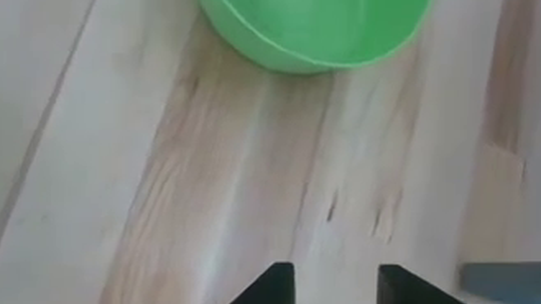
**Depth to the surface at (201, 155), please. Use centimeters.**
24.9 cm

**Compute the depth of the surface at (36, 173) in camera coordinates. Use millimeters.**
222 mm

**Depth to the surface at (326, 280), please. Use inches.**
10.2 in

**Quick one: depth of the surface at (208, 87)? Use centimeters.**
25.7 cm

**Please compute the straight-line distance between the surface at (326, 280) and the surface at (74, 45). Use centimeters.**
15.9 cm

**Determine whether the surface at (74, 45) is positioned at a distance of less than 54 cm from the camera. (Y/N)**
Y

